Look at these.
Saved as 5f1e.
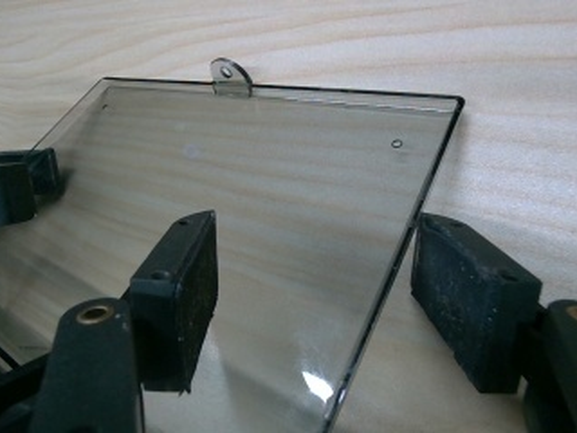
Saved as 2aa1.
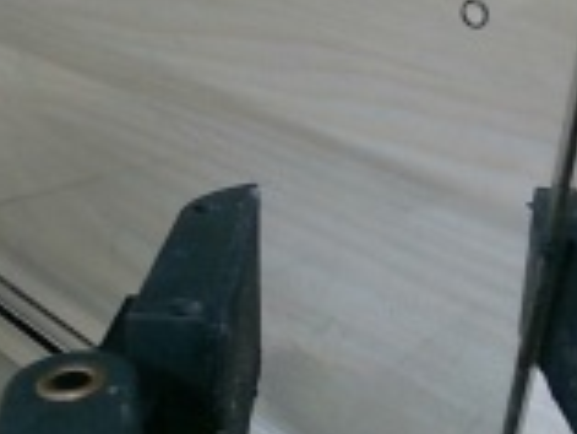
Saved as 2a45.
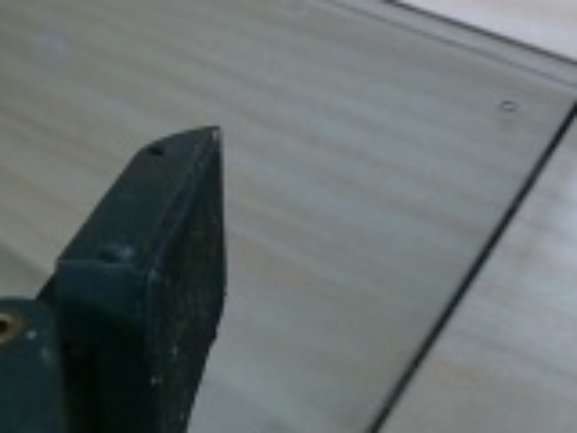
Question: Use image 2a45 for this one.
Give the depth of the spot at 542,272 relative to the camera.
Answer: 15.8cm

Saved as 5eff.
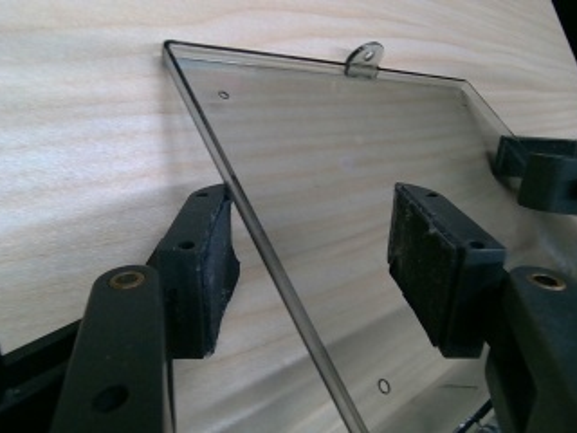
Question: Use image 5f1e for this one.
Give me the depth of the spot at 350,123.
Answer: 13.3cm

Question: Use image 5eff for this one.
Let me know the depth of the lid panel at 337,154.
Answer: 15.2cm

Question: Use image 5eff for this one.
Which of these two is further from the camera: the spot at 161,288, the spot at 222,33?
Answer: The spot at 222,33

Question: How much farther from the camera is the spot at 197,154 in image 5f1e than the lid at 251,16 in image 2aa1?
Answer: 7.0cm

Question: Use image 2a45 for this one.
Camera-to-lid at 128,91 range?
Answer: 20.8cm

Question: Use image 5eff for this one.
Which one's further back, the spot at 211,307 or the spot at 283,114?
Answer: The spot at 283,114

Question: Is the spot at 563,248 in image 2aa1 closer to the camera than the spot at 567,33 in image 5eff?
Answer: Yes

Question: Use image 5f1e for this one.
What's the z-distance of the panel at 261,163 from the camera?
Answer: 14.5cm

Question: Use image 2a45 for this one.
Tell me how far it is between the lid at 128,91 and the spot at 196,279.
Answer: 13.4cm

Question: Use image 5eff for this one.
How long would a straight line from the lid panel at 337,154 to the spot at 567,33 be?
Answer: 46.0cm

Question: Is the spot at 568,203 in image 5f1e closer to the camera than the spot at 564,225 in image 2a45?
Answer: Yes

